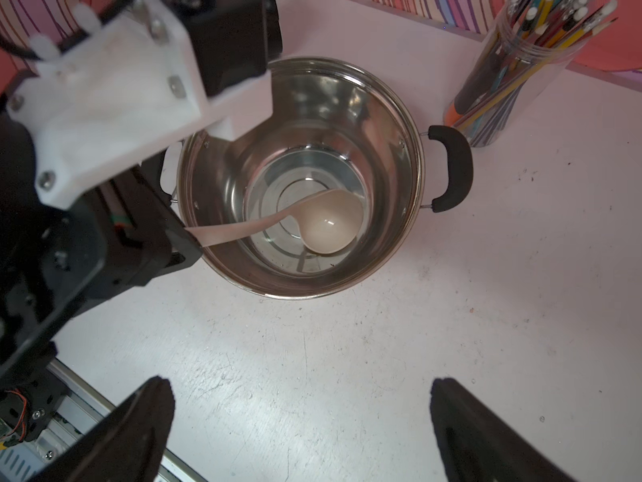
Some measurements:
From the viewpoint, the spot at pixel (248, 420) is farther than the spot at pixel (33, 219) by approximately 26 cm.
